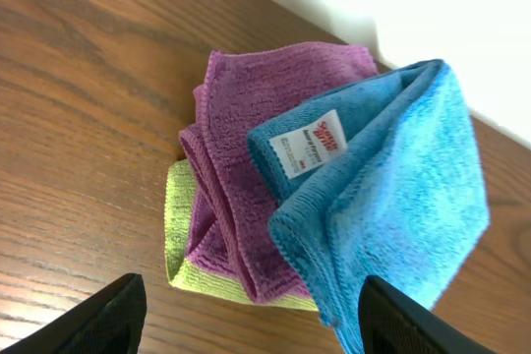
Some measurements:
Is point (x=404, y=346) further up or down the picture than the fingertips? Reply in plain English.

Point (x=404, y=346) is further down in the picture.

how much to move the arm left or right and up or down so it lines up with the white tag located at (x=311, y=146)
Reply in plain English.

For a straight-on approach to the white tag located at (x=311, y=146), shift the end effector 32 mm right and 16 mm up.

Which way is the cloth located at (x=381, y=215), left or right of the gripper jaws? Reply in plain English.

Relative to the end effector, the cloth located at (x=381, y=215) falls on the right.

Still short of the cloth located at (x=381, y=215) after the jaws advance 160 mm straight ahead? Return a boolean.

false

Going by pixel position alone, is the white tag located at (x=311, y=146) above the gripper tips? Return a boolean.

True.

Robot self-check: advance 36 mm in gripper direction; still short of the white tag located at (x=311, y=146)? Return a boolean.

true

